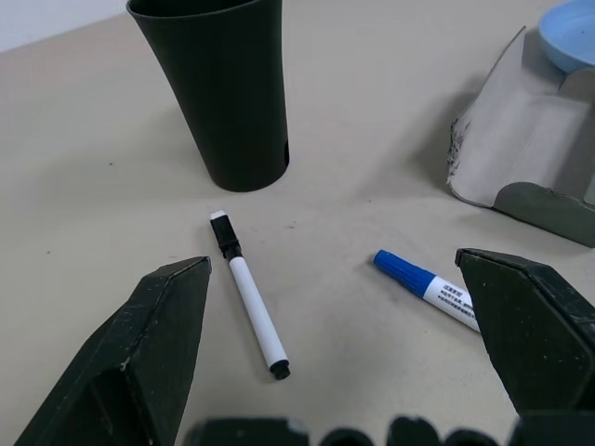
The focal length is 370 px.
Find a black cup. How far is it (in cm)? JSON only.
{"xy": [216, 46], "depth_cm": 15.5}
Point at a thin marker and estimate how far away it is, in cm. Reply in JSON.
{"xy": [277, 362], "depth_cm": 14.4}
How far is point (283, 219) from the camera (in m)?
0.205
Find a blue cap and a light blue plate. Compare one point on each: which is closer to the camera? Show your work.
Blue cap: at (416, 279), depth ~ 16.2 cm
Light blue plate: at (575, 16), depth ~ 31.5 cm
Depths: 16.2 < 31.5
Closer: blue cap
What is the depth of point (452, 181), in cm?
20.1
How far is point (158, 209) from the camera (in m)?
0.220
